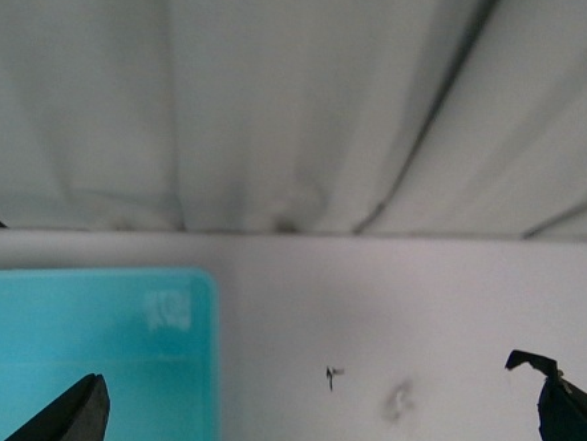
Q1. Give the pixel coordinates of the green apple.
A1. I don't see the green apple anywhere in the frame.

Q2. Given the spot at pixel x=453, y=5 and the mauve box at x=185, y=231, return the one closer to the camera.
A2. No mauve box in view, so I can't say.

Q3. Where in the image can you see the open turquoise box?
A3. x=0, y=367

